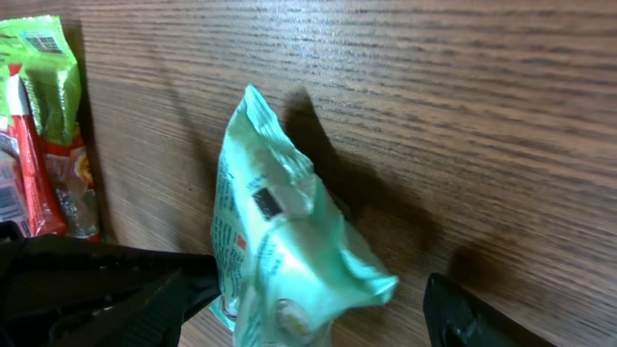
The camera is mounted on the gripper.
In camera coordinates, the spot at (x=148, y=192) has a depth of 19 centimeters.
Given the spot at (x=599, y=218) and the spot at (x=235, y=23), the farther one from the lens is the spot at (x=235, y=23).
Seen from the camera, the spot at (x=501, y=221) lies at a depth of 9 centimeters.
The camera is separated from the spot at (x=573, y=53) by 7 centimeters.
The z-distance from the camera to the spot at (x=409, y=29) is 9 centimeters.
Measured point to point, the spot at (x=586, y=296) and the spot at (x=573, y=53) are 6 centimeters apart.
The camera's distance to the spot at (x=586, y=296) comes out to 8 centimeters.
